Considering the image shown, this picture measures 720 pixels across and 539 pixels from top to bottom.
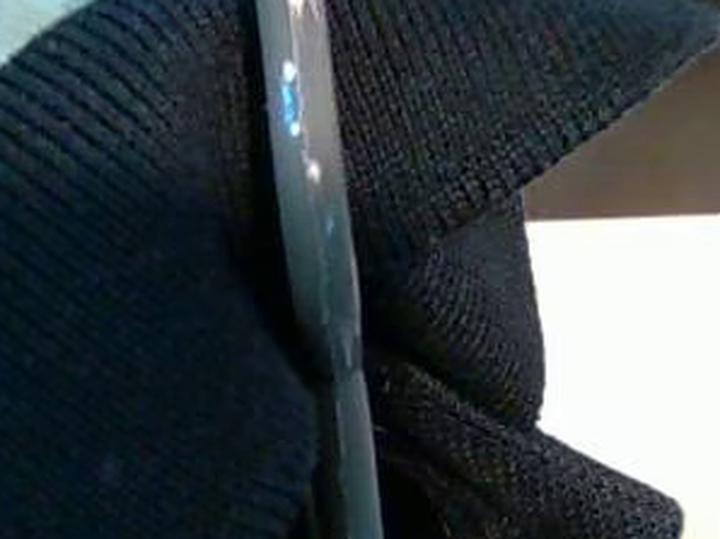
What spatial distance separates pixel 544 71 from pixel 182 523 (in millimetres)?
42

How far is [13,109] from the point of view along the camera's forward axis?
63mm

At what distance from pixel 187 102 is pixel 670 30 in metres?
0.038

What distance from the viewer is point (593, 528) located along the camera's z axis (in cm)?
10.1

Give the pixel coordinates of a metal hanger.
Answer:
[312, 269]

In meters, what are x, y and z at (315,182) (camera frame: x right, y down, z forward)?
(-0.003, -0.006, 0.068)

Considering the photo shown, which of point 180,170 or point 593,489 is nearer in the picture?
point 180,170

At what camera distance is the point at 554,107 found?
7.6 centimetres

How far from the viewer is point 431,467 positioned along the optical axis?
98 mm

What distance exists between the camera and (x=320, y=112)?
68 millimetres

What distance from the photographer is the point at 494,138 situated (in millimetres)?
75

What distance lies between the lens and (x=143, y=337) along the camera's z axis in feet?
0.203

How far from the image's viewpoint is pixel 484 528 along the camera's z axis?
0.329ft

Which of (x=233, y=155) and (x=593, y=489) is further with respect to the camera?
(x=593, y=489)

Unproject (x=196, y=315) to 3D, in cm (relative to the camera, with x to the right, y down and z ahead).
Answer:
(-1.1, 0.3, 6.4)

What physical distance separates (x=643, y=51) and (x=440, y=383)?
0.034m

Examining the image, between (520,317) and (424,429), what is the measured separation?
0.047 ft
